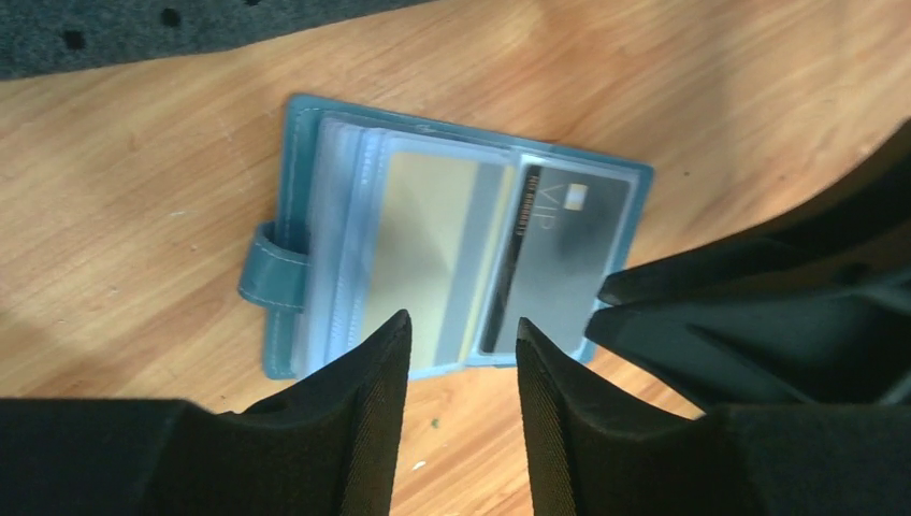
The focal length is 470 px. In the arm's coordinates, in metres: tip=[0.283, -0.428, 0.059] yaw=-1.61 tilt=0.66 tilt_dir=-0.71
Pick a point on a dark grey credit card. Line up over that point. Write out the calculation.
Dark grey credit card: at (558, 255)
Where the gripper would land: (430, 287)
Error right in the picture ≈ 0.063 m
Error up in the picture ≈ 0.001 m
Picture right, in the arm's axes = (cos(yaw), sin(yaw)) = (cos(-1.61), sin(-1.61)) = (-0.039, -0.999)
Picture up, in the arm's axes = (-sin(yaw), cos(yaw)) = (0.999, -0.039)
Move = error right × picture right + error up × picture up = 0.063 × (-0.039, -0.999) + 0.001 × (0.999, -0.039) = (-0.001, -0.063) m
Goal = tip + move = (0.283, -0.428) + (-0.001, -0.063) = (0.282, -0.491) m
Length of the move = √((-0.001)² + (-0.063)²) = 0.063 m
Already lined up (within 0.02 m)? 0.063 ≥ 0.02, so no
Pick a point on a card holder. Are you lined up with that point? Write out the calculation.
Card holder: at (457, 223)
Where the gripper would land: (430, 287)
Error right in the picture ≈ 0.011 m
Error up in the picture ≈ 0.024 m
Picture right, in the arm's axes = (cos(yaw), sin(yaw)) = (cos(-1.61), sin(-1.61)) = (-0.039, -0.999)
Picture up, in the arm's axes = (-sin(yaw), cos(yaw)) = (0.999, -0.039)
Move = error right × picture right + error up × picture up = 0.011 × (-0.039, -0.999) + 0.024 × (0.999, -0.039) = (0.024, -0.012) m
Goal = tip + move = (0.283, -0.428) + (0.024, -0.012) = (0.307, -0.440) m
Length of the move = √(0.024² + (-0.012)²) = 0.027 m
Lined up (within 0.02 m)? 0.027 ≥ 0.02, so no
